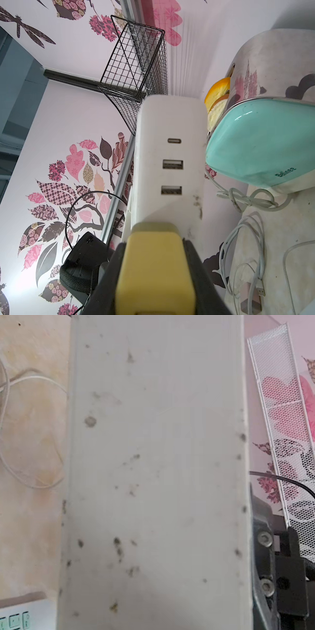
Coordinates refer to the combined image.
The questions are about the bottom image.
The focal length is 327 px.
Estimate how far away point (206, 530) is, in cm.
7.1
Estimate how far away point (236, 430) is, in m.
0.074
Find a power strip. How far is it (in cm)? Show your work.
Pixel: (156, 443)
Edges: (67, 481), (249, 481)
Span in pixels = 249 - 67 = 182 px
Actual span ≈ 4.1 cm
Depth = focal length × actual span / span in pixels = 327 × 4.1 / 182 = 7.4 cm
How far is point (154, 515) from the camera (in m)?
0.072
